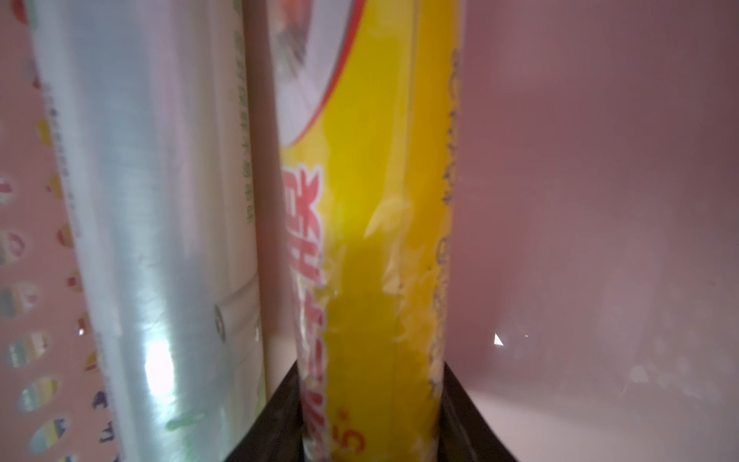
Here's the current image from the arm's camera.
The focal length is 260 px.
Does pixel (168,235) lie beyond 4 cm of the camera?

Yep

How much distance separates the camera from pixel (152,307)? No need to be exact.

8 cm

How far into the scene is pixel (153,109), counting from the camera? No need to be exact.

7 cm

